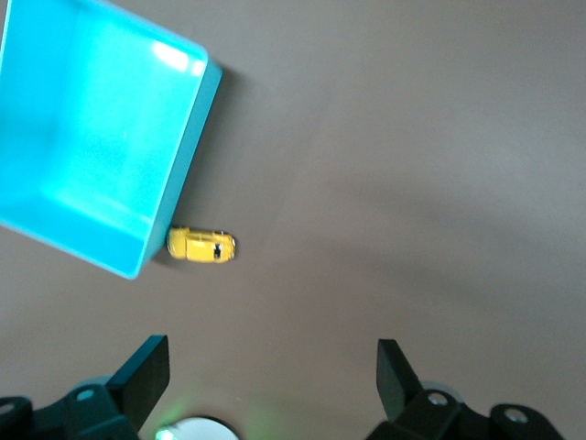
gripper opening for the yellow beetle car: 5.2 centimeters
Distance (the bin at column 92, row 137, the yellow beetle car at column 201, row 247): 24.4 centimeters
